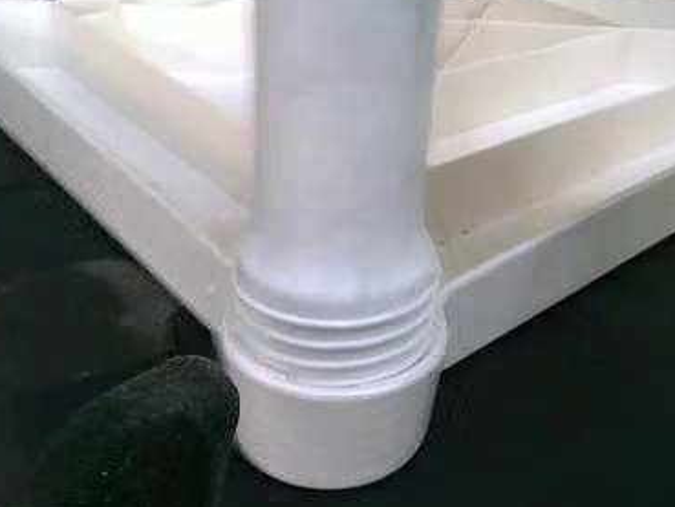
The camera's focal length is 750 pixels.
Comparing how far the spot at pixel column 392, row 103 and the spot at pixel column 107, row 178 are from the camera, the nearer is the spot at pixel column 392, row 103.
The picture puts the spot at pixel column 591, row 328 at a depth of 23.4 cm.
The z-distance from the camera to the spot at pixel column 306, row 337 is 15.6 cm.
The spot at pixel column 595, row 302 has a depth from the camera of 24.8 cm.
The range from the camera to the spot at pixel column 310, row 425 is 16.2 cm.
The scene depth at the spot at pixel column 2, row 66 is 30.6 cm.
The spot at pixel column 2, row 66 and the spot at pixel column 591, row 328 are 24.5 cm apart.
